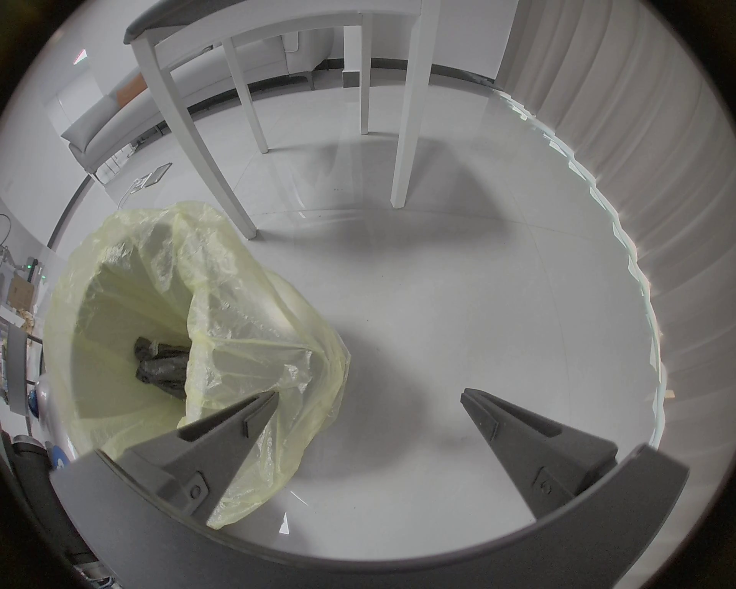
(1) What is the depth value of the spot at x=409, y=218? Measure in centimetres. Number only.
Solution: 40.9
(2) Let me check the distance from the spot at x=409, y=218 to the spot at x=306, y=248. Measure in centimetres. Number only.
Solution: 22.4
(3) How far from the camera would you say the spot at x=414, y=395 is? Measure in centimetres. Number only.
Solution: 28.4
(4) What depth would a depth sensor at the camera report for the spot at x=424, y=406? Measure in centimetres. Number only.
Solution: 27.8
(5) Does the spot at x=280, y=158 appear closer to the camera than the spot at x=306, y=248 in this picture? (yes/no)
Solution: no
